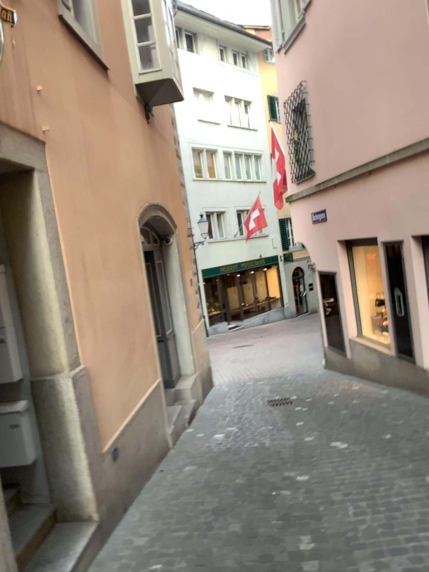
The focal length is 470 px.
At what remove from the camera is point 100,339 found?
12.4 feet

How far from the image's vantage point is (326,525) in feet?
10.4

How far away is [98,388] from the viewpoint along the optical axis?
3668mm

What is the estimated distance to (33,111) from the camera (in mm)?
3055

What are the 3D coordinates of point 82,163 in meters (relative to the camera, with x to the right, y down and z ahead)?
(-1.09, -1.00, 3.88)

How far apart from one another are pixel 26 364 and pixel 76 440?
2.05ft

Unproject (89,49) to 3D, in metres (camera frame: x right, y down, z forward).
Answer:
(-1.20, -2.23, 4.47)

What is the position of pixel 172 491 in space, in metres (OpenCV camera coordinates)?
(-0.37, 1.78, 4.05)

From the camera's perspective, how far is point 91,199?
13.0 feet

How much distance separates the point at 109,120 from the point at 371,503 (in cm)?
414

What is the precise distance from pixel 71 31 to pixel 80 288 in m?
2.27

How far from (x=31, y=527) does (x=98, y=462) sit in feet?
1.95

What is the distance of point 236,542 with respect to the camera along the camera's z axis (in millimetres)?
3041

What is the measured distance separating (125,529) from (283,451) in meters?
1.90

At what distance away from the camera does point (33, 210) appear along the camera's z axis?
121 inches

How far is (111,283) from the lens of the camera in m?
4.19

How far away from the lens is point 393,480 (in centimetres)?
374
